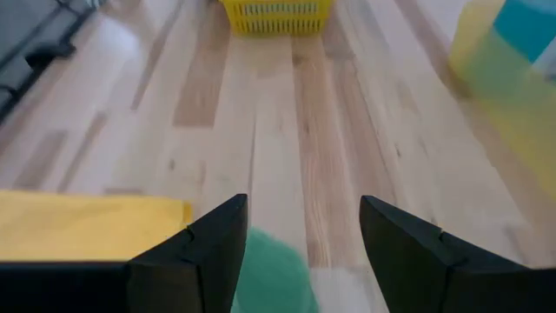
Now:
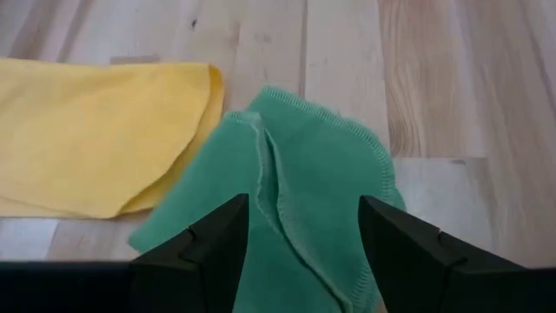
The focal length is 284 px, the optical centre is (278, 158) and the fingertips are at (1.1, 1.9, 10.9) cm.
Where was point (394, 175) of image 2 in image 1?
[310, 282]
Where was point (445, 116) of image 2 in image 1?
[342, 238]
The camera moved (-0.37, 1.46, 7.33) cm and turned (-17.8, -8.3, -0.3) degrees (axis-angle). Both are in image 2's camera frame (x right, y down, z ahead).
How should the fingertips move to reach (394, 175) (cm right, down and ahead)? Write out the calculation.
Same point in image 1: (310, 282)
Lens distortion: small
Corrected for the turn = (310, 282) rotated by (17.8, 8.3, 0.3) degrees = (348, 189)
Shift in x = 348 - 394 = -46 px
Pixels from centre = 348 - 278 = 70 px
Depth = (focal length * move right - pixels from centre * move ahead) / shift = (284 * (-0.37) - 70 * 7.33) / (-46) = (-105.08 - 513.1) / (-46) = -618.18 / (-46) = 13.4 cm
Right of the camera = (x - centre x) * depth / focal length = (394 - 278) * 13.4 / 284 = 5.5 cm
Down from the camera = (y - centre y) * depth / focal length = (175 - 158) * 13.4 / 284 = 0.8 cm
From the fingertips = (right, down, depth) - fingertips = (5.5, 0.8, 13.4) - (1.1, 1.9, 10.9) = (4.4, -1.1, 2.5) cm
Would closing now pinch that exact spot? no
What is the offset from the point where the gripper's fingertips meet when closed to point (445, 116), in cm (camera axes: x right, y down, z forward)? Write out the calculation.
Same point in image 1: (342, 238)
Lens distortion: small
Corrected for the turn = (342, 238) rotated by (17.8, 8.3, 0.3) degrees = (384, 149)
Shift in x = 384 - 445 = -61 px
Pixels from centre = 384 - 278 = 106 px
Depth = (focal length * move right - pixels from centre * move ahead) / shift = (284 * (-0.37) - 106 * 7.33) / (-61) = (-105.08 - 776.98) / (-61) = -882.06 / (-61) = 14.5 cm
Right of the camera = (x - centre x) * depth / focal length = (445 - 278) * 14.5 / 284 = 8.5 cm
Down from the camera = (y - centre y) * depth / focal length = (116 - 158) * 14.5 / 284 = -2.1 cm
From the fingertips = (right, down, depth) - fingertips = (8.5, -2.1, 14.5) - (1.1, 1.9, 10.9) = (7.4, -4.0, 3.6) cm
Would closing now pinch that exact spot? no
